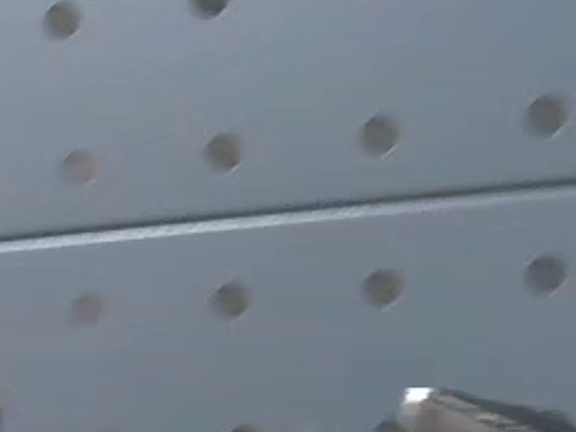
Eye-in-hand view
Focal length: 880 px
The camera depth at pixel [328, 247] is sixteen centimetres.
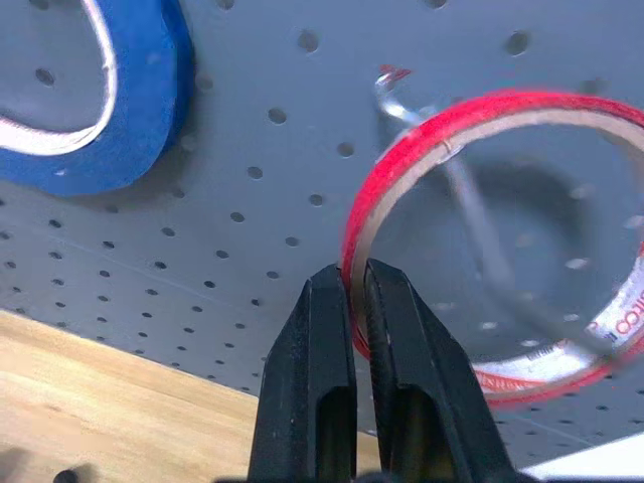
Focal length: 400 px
The camera depth at pixel [168, 48] is eleven centimetres.
